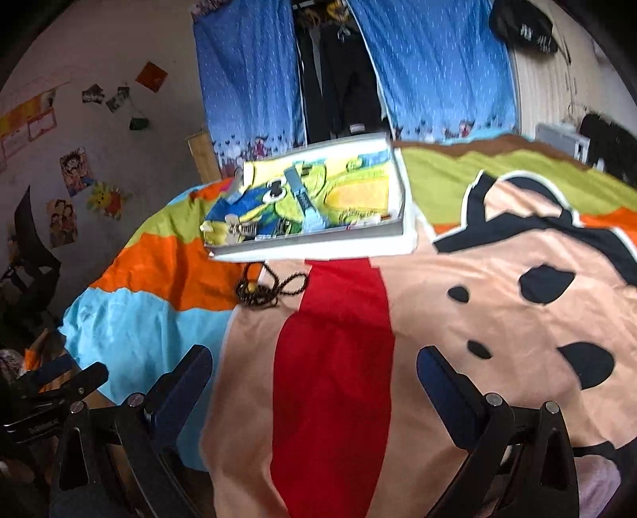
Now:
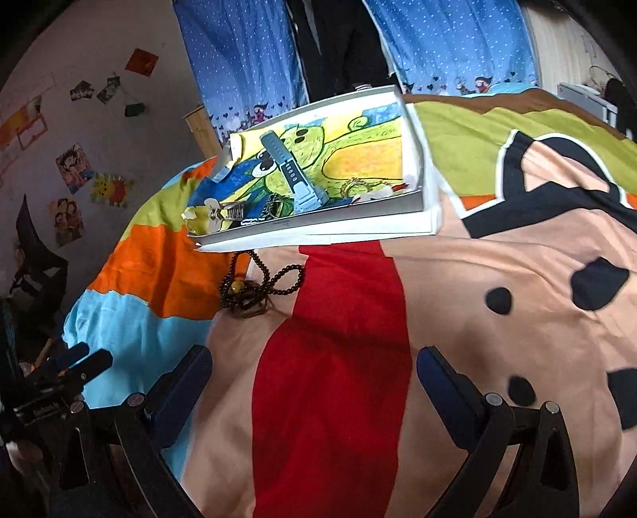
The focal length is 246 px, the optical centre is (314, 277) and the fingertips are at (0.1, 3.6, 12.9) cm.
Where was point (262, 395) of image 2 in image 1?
[279, 365]
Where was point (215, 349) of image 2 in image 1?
[236, 333]
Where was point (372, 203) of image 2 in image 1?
[363, 228]
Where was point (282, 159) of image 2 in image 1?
[297, 188]
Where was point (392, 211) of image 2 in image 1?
[378, 234]
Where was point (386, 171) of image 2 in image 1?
[375, 204]
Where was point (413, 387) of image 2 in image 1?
[396, 362]
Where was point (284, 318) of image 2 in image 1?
[293, 312]
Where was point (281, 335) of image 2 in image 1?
[291, 324]
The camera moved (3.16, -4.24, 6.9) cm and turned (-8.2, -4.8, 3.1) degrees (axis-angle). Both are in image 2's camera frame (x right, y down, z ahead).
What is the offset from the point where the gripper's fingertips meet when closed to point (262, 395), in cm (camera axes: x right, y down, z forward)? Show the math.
Same point in image 1: (279, 365)
Lens distortion: too large to triangulate
Depth ≈ 17.2 cm
Right of the camera ≈ -4.1 cm
Down from the camera ≈ 9.1 cm
From the fingertips = (right, down, depth) - fingertips = (-4.1, 9.1, 17.2) - (0.1, 3.6, 12.9) = (-4.2, 5.5, 4.3) cm
Is that point where the fingertips would close? no
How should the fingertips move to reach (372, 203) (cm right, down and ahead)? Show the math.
Same point in image 1: (363, 228)
Lens distortion: too large to triangulate
Depth ≈ 23.6 cm
Right of the camera ≈ 5.8 cm
Down from the camera ≈ -7.6 cm
From the fingertips = (right, down, depth) - fingertips = (5.8, -7.6, 23.6) - (0.1, 3.6, 12.9) = (5.7, -11.2, 10.7) cm
Is that point where the fingertips would close? no
